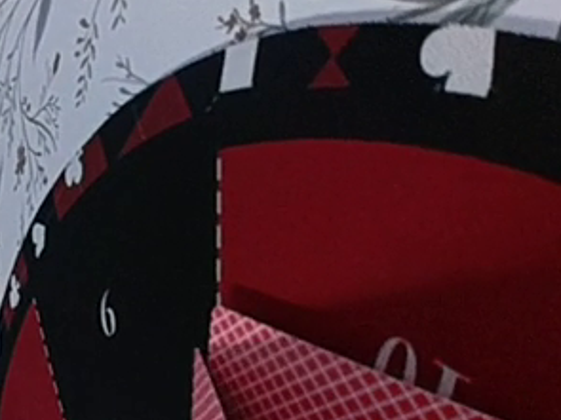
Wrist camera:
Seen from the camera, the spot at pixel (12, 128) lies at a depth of 277 millimeters.
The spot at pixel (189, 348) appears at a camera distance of 155 millimeters.
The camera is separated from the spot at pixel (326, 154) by 120 millimeters.
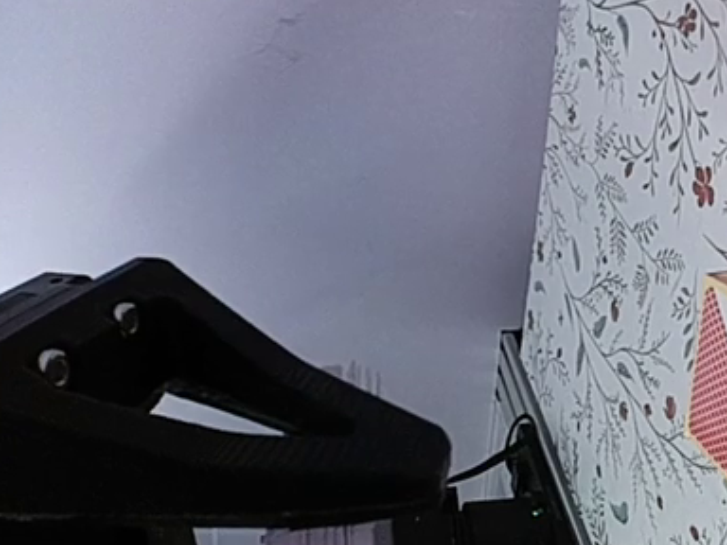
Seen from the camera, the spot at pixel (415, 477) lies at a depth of 87 millimeters.
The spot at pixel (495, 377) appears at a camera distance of 652 millimeters.
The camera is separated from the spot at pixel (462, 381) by 655 millimeters.
